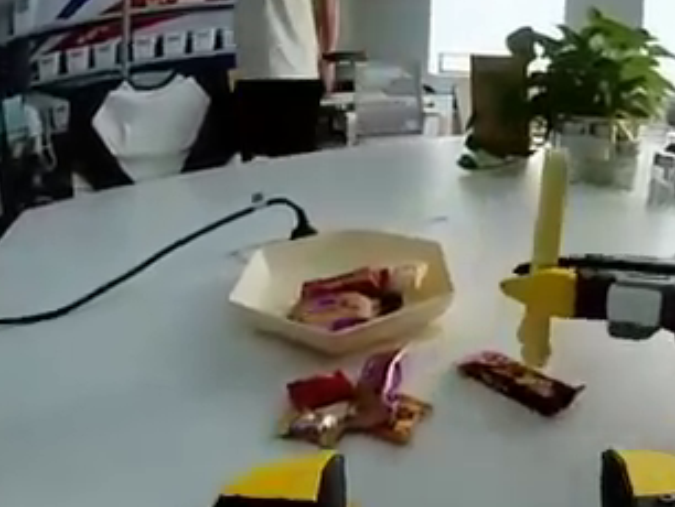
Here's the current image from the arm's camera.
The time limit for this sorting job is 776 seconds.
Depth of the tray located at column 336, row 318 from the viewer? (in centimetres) The scene depth at the tray located at column 336, row 318 is 37.7 cm.
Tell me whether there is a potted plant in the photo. Yes, there is.
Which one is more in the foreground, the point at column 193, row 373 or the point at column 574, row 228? Measured from the camera, the closer of the point at column 193, row 373 and the point at column 574, row 228 is the point at column 193, row 373.
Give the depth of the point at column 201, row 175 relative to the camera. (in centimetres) Seen from the camera, the point at column 201, row 175 lies at a depth of 102.1 cm.
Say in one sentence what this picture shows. The picture shows robot grippers over a white table with wrapped snacks in and around a pale bowl.
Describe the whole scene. A white table holds a pale, angular bowl with wrapped snacks inside, and more wrapped snacks lie in front of it. Yellow and black gripper parts reach in from the right and bottom edges, and a black cable runs across the left of the table. In the background are a leafy plant, a person standing, and a chair with a white and black garment on it.
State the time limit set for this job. The time limit is 776 seconds.
